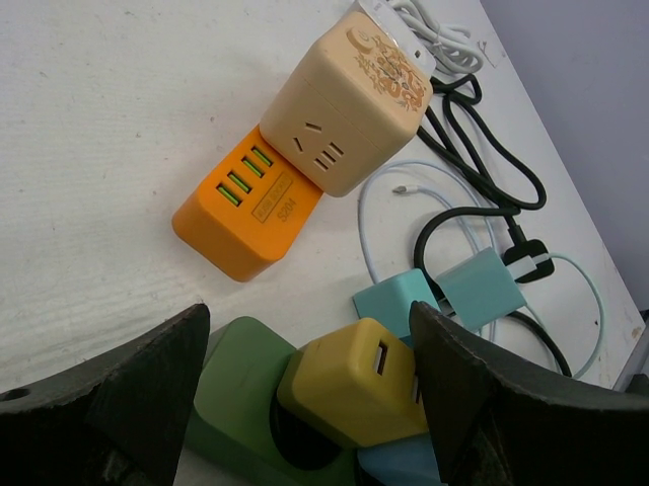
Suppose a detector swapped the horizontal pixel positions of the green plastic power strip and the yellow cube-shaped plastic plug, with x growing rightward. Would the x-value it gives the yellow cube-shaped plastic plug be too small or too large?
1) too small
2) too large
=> 1
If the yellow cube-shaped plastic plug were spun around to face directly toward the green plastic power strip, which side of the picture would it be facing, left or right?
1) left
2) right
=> 1
